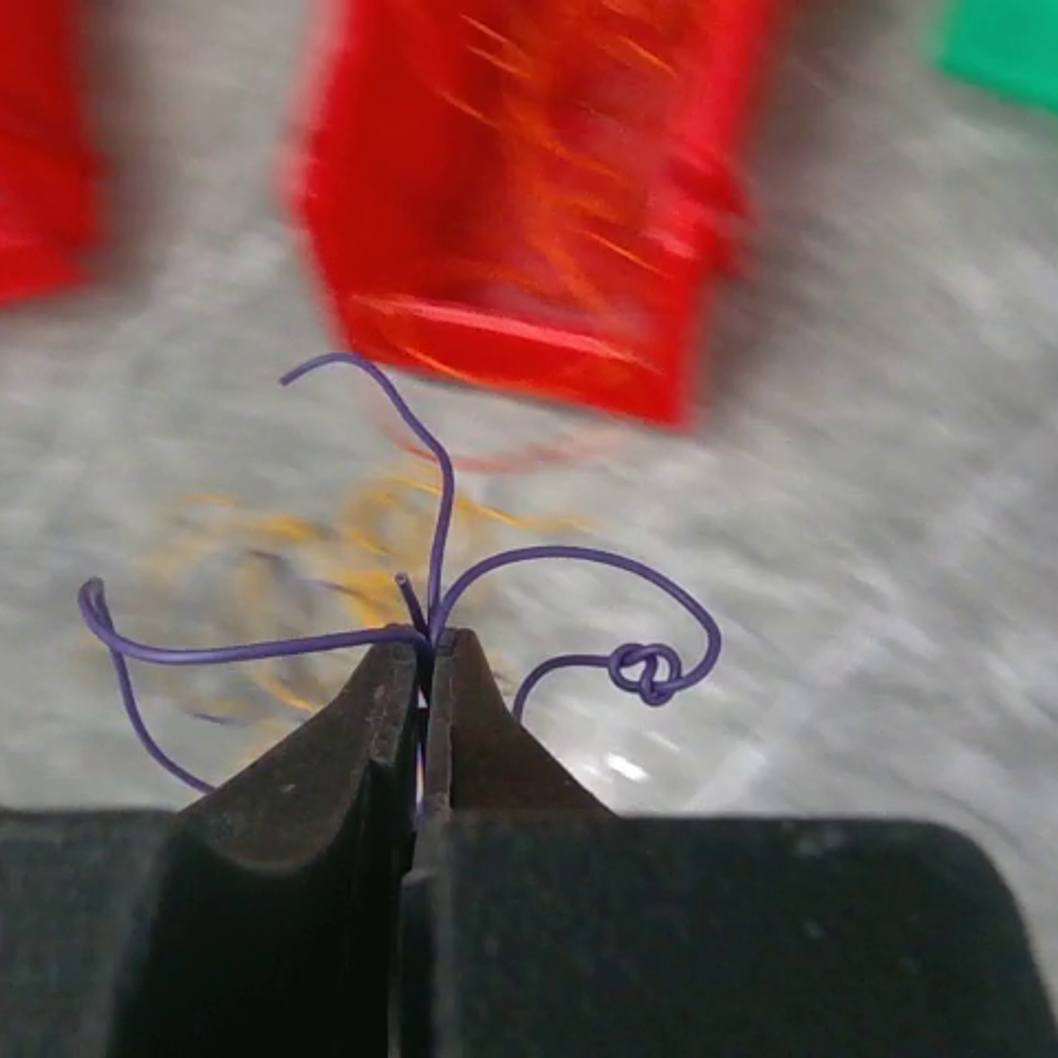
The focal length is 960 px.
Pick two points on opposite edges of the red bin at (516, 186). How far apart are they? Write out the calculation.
Physical size ≈ 12.6 cm
Edge pixels: (301, 123), (741, 215)
Size in the image = √((741 − 301)² + (215 − 123)²) = 450 px
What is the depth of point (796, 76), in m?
0.297
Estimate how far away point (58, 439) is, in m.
0.412
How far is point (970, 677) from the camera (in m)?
0.278
